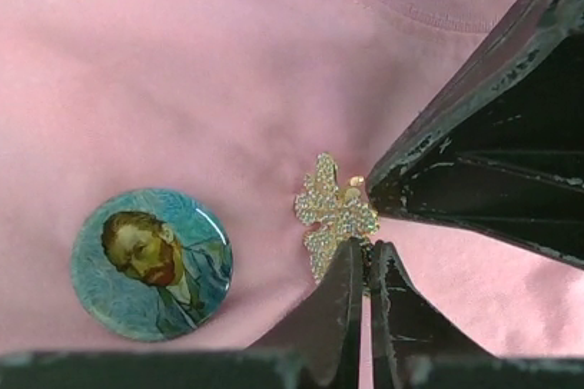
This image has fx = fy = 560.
1. Which direction, right or left, would the small gold sparkly brooch seen at (335, 216) need to go to end up on the other side of the painted portrait seen at (153, 263) as seen by the camera?
left
2. If someone who confuses left with right were asked to point at the object on the left here, which would they point at, the painted portrait seen at (153, 263) or the small gold sparkly brooch seen at (335, 216)?
the small gold sparkly brooch
